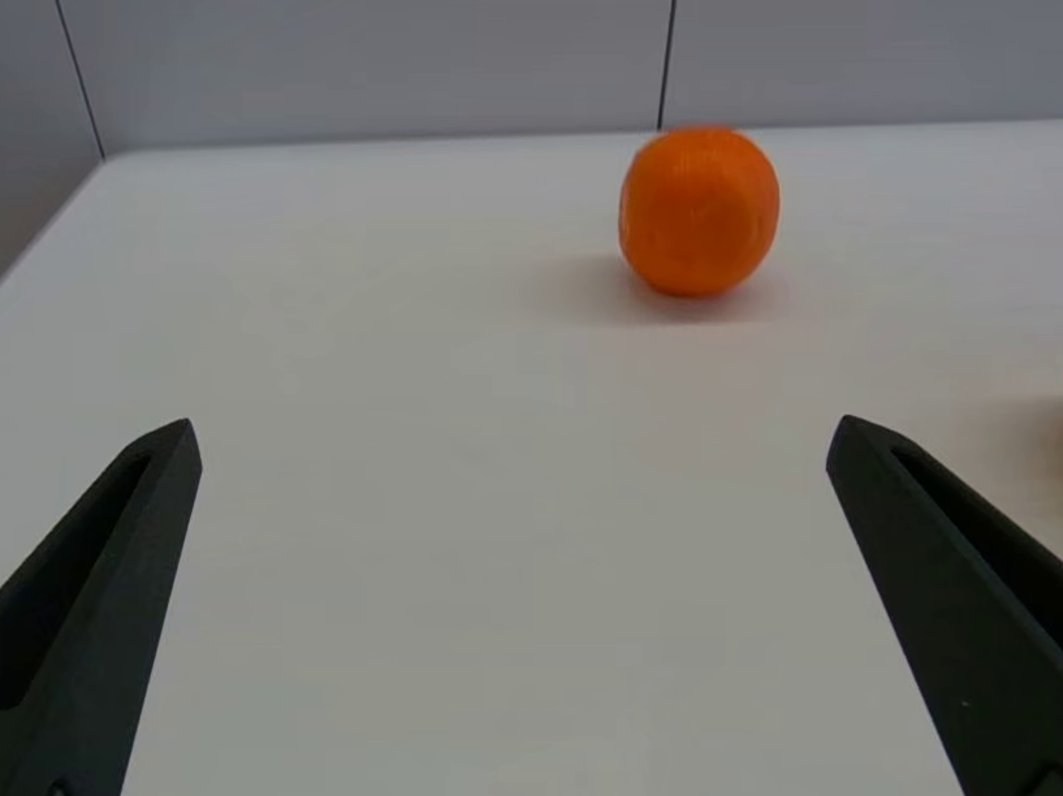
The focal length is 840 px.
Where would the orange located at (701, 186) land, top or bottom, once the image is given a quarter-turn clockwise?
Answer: bottom
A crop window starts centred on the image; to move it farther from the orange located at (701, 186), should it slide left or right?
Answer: left
